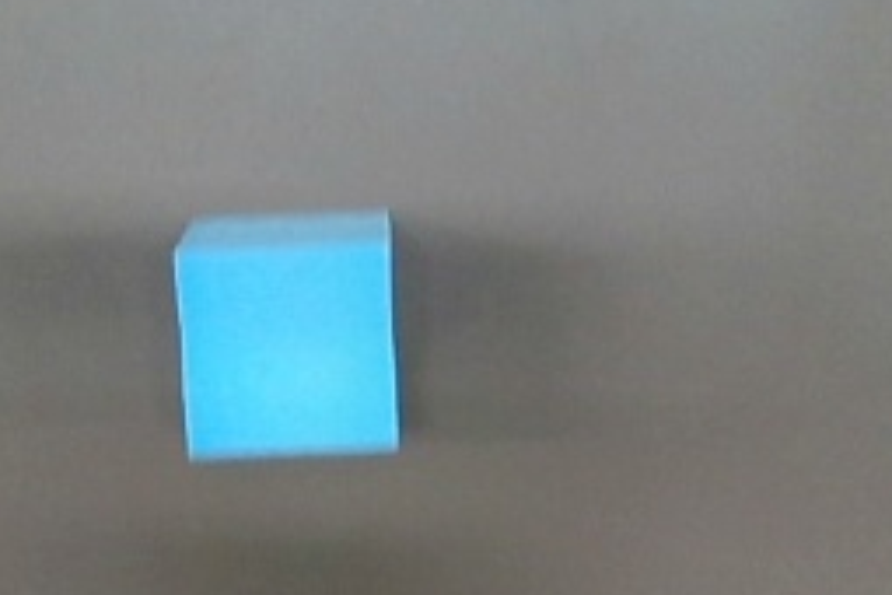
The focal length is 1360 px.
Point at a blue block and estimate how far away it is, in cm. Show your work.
Pixel: (278, 292)
Edges: (182, 340), (392, 331)
Apparent span = sqrt((392 - 182)^2 + (340 - 331)^2) = 210 px
True span ≈ 5.8 cm
Distance = focal length * true span / apparent span = 1360 * 5.8 / 210 = 37.6 cm
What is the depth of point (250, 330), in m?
0.378
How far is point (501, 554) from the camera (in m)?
0.464
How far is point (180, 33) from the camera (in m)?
0.405
